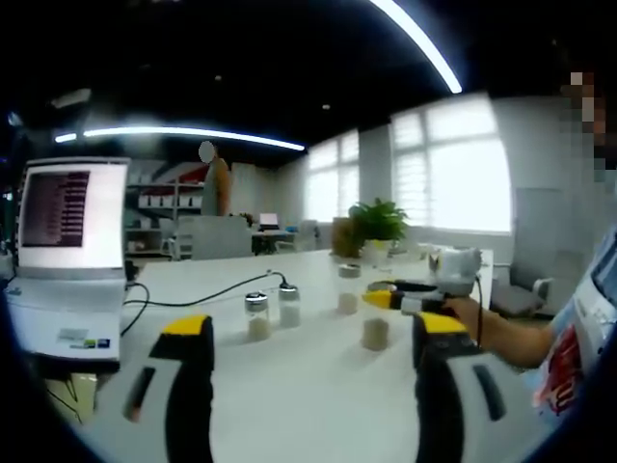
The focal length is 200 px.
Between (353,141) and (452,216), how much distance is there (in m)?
2.249

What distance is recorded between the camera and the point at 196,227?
1356mm

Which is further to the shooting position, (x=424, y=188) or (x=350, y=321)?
(x=424, y=188)

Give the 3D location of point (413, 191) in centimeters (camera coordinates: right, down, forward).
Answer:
(137.2, -51.4, 251.1)

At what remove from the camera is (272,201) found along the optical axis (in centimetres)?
561.7

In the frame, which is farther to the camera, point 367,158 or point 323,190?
point 323,190

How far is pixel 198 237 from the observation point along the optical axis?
1350mm

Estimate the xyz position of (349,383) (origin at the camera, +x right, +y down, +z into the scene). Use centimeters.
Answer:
(5.3, 23.3, 23.3)

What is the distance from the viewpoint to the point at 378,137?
2901 millimetres

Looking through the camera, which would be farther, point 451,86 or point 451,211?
point 451,211

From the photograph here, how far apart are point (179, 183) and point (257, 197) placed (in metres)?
2.202

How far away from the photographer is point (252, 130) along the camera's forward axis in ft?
12.397

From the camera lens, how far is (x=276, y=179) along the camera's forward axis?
572.9 cm

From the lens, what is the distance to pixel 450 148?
6.507 ft

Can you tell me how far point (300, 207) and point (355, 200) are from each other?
5.542ft

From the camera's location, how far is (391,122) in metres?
2.669

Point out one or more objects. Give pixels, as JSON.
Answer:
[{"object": "laptop", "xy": [67, 251]}]

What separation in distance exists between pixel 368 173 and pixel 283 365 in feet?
10.521
